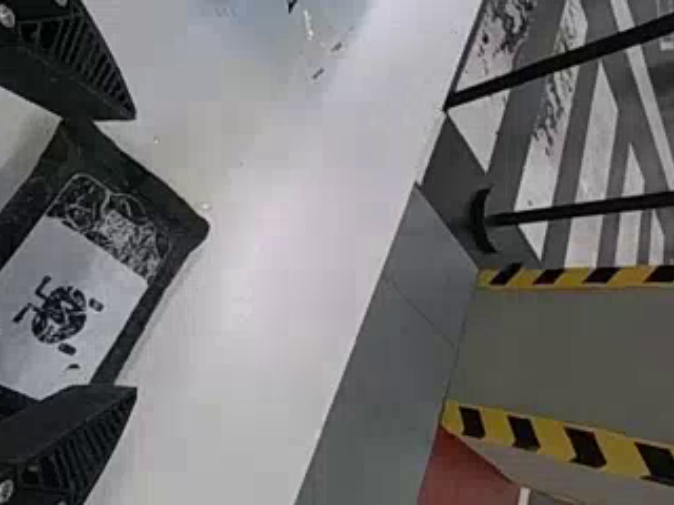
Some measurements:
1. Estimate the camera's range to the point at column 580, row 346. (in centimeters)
167 centimeters
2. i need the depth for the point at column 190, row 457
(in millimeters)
246 millimeters
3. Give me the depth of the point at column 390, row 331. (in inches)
64 inches
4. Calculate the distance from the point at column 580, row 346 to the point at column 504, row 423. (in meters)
0.38 meters
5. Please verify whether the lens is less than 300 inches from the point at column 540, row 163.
yep
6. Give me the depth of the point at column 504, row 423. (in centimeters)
167 centimeters
